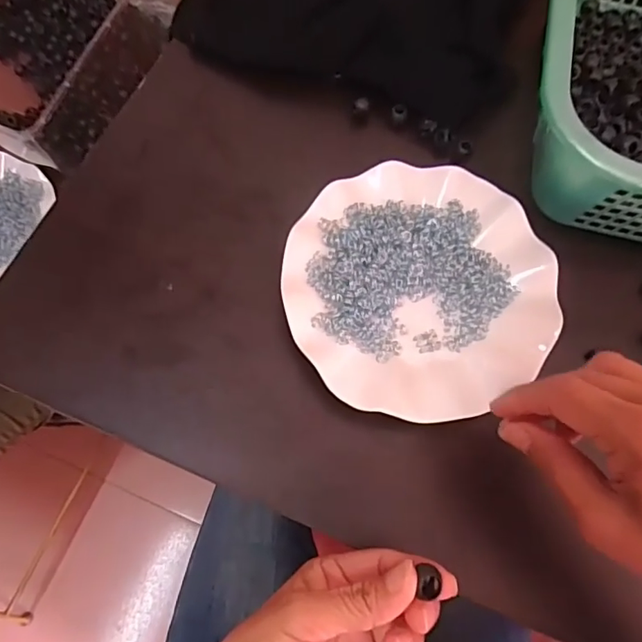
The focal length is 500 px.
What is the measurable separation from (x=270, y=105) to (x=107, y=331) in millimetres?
222

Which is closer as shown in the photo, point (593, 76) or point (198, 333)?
point (198, 333)

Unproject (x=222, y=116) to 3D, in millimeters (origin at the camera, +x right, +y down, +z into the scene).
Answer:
(-77, -161, 399)

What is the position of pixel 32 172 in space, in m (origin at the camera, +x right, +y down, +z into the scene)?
(-0.347, -0.179, 0.604)

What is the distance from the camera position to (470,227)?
369 mm

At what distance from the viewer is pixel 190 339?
33.9 cm

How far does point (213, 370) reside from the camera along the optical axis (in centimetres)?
33.6

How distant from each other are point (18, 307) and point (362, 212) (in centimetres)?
24.9

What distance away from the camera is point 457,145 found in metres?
0.40

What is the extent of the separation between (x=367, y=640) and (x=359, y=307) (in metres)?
0.20

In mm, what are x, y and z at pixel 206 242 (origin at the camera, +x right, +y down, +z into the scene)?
(-82, -56, 362)

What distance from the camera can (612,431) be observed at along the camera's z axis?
210 millimetres

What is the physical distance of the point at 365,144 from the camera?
413 mm

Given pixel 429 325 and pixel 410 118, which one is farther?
pixel 410 118

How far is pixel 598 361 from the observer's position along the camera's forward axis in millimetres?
256

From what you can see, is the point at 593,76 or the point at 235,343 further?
the point at 593,76

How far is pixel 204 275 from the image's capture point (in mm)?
355

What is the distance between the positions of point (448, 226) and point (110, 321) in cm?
24.6

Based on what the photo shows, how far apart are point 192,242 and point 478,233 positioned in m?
0.21

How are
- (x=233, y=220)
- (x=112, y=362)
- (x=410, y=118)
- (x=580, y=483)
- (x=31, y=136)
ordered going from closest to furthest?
1. (x=580, y=483)
2. (x=112, y=362)
3. (x=233, y=220)
4. (x=410, y=118)
5. (x=31, y=136)

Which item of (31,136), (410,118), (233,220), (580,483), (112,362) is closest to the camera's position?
(580,483)

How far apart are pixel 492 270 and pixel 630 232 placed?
110 millimetres

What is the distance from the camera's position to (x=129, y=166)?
37.1 cm
